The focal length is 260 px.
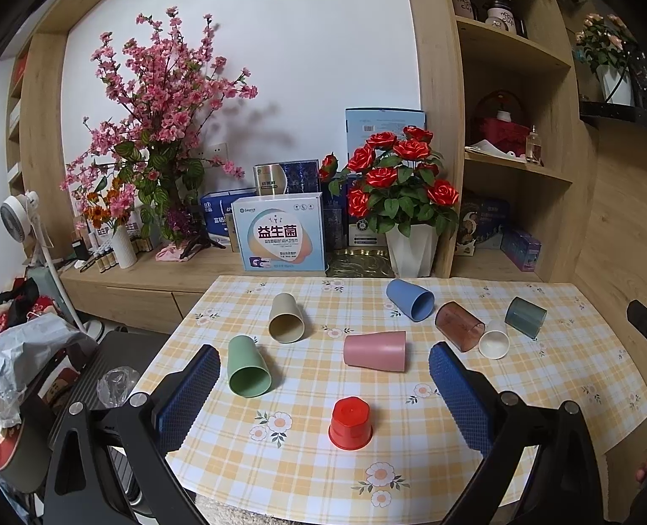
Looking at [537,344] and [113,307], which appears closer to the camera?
[537,344]

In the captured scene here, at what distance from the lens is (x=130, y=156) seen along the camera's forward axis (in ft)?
2.32

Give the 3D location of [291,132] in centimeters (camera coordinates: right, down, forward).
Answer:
(-11.7, -48.4, 87.7)

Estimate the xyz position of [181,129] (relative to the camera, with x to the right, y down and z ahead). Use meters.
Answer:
(-0.352, -0.337, 0.515)

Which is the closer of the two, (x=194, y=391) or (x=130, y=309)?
(x=194, y=391)

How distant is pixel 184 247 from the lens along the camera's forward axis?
99.9cm

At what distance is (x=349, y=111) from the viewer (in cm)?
74.8

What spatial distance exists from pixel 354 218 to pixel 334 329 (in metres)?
0.48

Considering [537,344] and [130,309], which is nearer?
[537,344]

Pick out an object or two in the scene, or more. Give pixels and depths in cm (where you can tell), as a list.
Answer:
- fan [17,218]
- pink blossom vase [127,248]: 92.5 cm
- red cup [350,423]: 27.3 cm
- yellow plaid cloth [308,467]: 27.0 cm
- rose pot [411,248]: 65.6 cm

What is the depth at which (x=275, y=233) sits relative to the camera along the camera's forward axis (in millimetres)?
763

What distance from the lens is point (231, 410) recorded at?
35.4cm

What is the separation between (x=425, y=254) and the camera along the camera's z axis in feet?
2.18

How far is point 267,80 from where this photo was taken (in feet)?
2.58

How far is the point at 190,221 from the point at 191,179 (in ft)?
0.59

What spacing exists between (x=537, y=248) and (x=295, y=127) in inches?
38.36

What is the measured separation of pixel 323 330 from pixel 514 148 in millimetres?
808

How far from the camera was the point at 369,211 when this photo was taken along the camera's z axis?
60.7 cm
